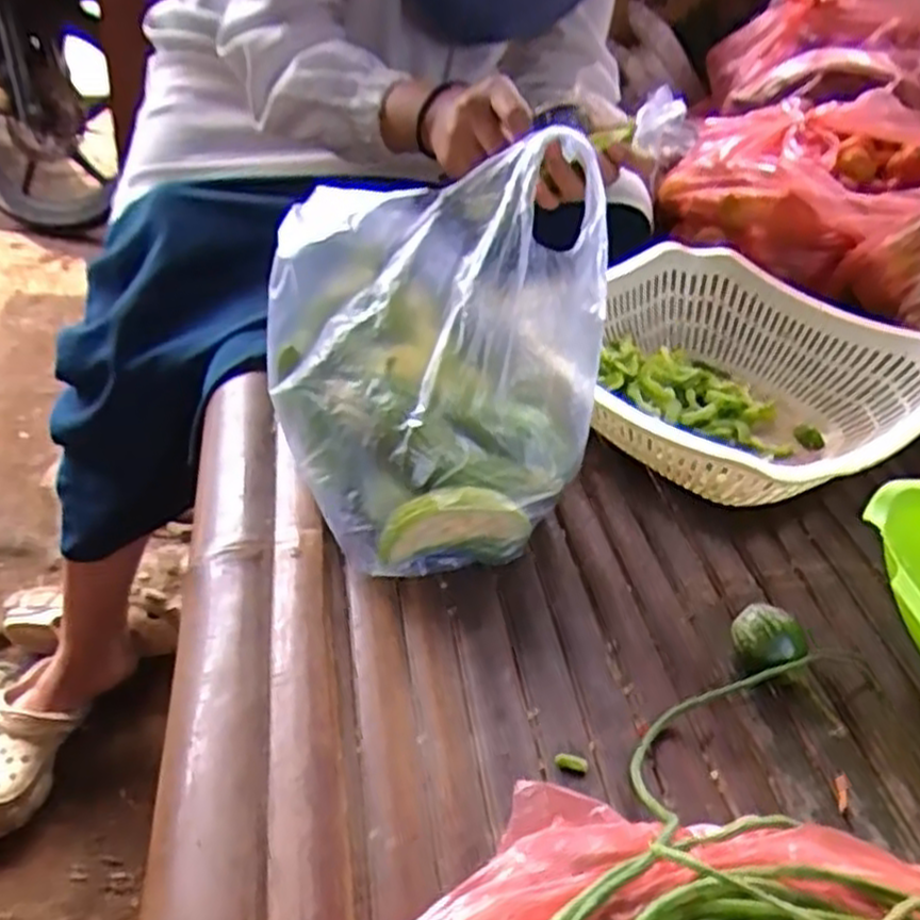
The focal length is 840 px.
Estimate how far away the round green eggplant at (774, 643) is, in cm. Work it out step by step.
Edges: (733, 648), (801, 627)
Real size ≈ 4.1 cm
Apparent size = √((801 − 733)² + (648 − 627)²) = 71 px
Depth = focal length × real size / apparent size = 840 × 4.1 / 71 = 48.5 cm
